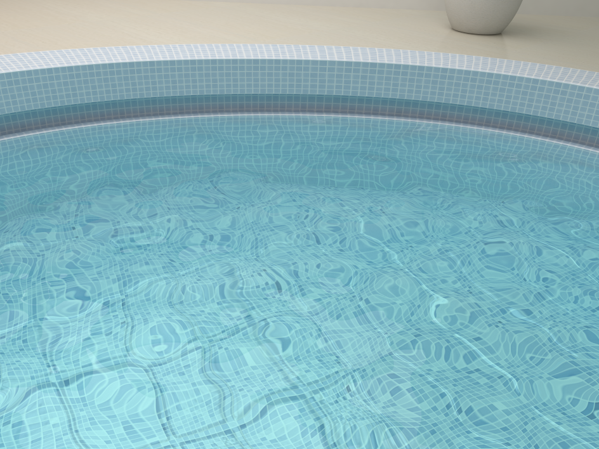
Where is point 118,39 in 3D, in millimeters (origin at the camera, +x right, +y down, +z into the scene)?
(-1206, -1236, 3789)

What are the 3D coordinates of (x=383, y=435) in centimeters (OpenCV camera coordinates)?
(20, 51, 136)

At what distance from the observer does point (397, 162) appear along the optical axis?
2.82 meters

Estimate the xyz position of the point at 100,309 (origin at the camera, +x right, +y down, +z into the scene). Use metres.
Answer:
(-0.61, 0.26, 1.74)

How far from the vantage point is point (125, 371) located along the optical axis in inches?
59.7

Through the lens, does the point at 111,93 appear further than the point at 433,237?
Yes

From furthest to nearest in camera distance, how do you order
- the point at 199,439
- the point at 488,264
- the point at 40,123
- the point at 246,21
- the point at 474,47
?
the point at 246,21 → the point at 474,47 → the point at 40,123 → the point at 488,264 → the point at 199,439

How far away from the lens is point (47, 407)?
1.40m

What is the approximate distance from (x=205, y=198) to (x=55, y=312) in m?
0.85

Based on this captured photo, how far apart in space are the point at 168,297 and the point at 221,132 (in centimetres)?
147

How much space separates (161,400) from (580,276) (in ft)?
4.87

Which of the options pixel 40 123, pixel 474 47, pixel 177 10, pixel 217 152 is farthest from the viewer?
pixel 177 10

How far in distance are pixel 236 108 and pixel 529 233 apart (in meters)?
1.89

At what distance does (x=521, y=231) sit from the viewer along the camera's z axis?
88.7 inches

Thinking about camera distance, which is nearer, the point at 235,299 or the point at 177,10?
the point at 235,299

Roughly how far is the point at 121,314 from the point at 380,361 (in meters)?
0.79

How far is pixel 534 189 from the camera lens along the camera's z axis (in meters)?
2.60

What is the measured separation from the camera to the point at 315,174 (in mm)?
2658

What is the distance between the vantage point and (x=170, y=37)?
12.8ft

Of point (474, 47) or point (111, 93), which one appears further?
point (474, 47)

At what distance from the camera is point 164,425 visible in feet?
4.48

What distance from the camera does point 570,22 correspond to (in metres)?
5.07

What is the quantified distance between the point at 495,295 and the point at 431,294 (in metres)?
0.22
